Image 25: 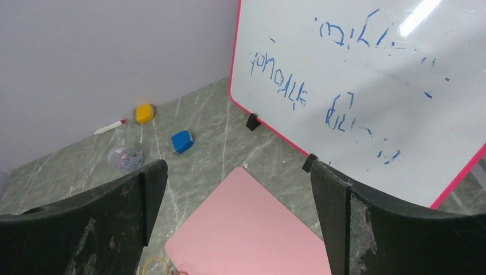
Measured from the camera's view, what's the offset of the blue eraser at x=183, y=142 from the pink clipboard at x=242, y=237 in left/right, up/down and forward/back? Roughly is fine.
left: 0.14 metres, up: 0.16 metres, forward: 0.12 metres
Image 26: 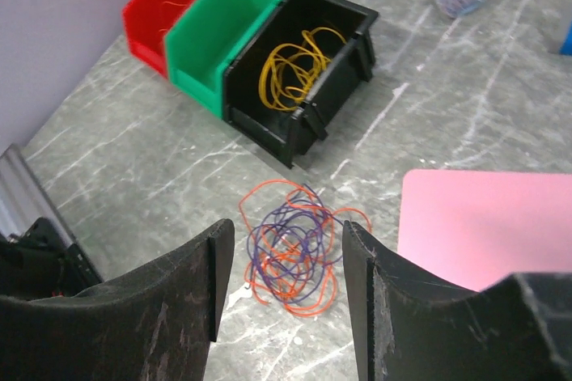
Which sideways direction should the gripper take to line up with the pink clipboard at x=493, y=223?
right
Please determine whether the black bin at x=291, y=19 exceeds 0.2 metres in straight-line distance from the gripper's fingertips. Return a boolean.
true
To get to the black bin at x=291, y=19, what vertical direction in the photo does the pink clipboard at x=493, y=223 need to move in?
up
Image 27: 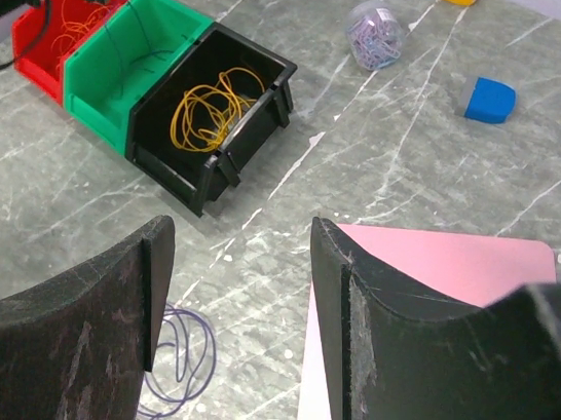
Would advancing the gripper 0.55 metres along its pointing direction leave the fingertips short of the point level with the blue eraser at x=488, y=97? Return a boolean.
false
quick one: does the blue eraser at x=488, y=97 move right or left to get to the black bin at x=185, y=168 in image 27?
left
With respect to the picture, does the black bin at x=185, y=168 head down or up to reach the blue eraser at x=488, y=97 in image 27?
up
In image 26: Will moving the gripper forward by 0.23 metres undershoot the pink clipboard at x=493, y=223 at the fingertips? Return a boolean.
false
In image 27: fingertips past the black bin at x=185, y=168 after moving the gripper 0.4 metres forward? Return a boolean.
true
